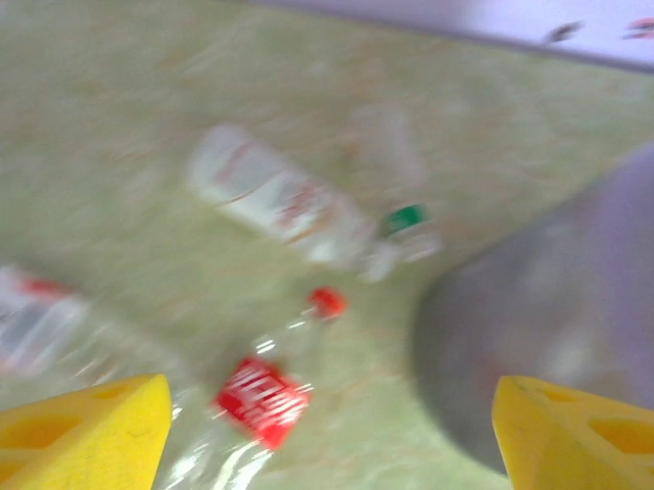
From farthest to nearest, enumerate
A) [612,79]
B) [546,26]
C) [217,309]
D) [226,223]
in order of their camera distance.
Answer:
1. [612,79]
2. [546,26]
3. [226,223]
4. [217,309]

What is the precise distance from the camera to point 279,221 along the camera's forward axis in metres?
0.34

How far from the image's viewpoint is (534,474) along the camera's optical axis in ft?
0.25

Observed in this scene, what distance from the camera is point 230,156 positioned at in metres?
0.34

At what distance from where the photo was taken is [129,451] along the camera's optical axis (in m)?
0.08

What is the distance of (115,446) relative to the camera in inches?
2.82

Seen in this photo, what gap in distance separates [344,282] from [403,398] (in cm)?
12.2

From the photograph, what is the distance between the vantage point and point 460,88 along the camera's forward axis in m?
0.53

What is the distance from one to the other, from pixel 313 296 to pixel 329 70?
11.26 inches

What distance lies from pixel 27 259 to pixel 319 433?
286 millimetres

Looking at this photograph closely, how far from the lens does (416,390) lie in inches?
15.00

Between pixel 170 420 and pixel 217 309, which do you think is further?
pixel 217 309

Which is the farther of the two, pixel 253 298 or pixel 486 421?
pixel 253 298

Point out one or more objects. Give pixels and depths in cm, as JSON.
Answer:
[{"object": "green-capped bottle", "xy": [406, 218], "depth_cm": 39.0}]

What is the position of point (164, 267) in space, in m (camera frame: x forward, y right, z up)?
(0.358, -0.146, -0.021)

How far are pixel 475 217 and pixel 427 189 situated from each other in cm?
6.6

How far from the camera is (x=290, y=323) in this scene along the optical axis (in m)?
0.37

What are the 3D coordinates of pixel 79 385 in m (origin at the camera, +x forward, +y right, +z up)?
(0.313, -0.195, -0.111)
